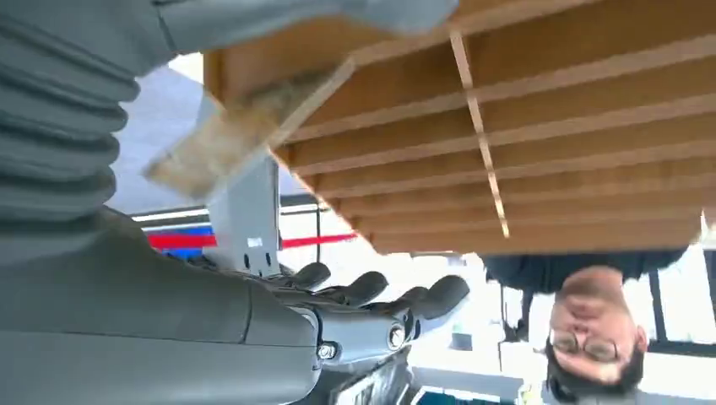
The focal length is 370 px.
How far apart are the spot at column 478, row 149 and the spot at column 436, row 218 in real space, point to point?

That's roughly 6.1 centimeters.

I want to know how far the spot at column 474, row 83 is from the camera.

Somewhere near 12.9 centimeters.

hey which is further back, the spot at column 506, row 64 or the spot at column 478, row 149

Probably the spot at column 478, row 149.

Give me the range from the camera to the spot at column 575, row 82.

Around 12.0 centimeters.

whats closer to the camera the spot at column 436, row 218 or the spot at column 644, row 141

That's the spot at column 644, row 141.

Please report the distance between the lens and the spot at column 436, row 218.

Estimated at 22.2 centimeters.

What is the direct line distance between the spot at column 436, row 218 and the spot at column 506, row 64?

Somewhere around 11.2 centimeters.

